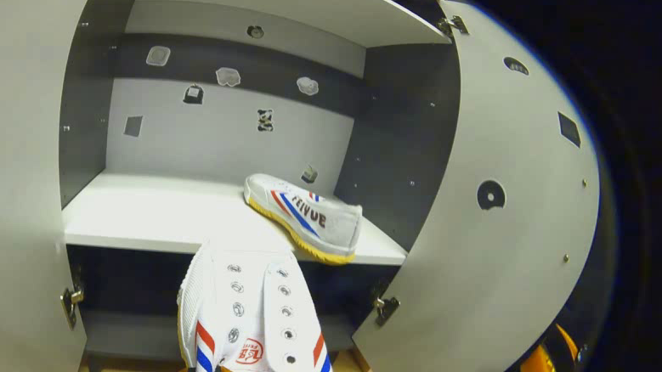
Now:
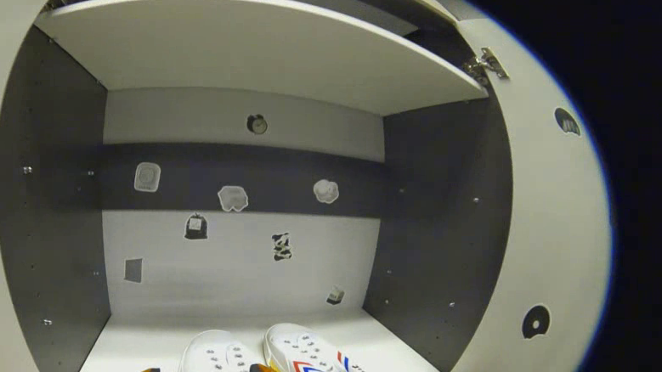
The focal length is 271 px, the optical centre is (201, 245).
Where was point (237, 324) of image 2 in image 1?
[220, 180]
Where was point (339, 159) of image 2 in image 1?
[322, 67]
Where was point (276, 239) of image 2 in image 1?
[261, 114]
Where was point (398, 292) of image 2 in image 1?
[365, 178]
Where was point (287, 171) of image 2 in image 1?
[276, 65]
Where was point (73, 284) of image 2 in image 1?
[88, 117]
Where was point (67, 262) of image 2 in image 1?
[88, 97]
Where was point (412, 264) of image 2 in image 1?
[378, 153]
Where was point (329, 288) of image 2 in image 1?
[304, 166]
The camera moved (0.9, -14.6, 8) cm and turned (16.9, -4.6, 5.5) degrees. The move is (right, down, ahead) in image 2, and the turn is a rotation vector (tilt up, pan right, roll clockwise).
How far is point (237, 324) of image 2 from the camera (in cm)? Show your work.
In image 1: (220, 180)
Lens distortion: too large to triangulate
Depth ≈ 45.3 cm
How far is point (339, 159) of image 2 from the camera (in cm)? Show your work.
In image 1: (322, 67)
Lens distortion: too large to triangulate
Depth ≈ 41.7 cm
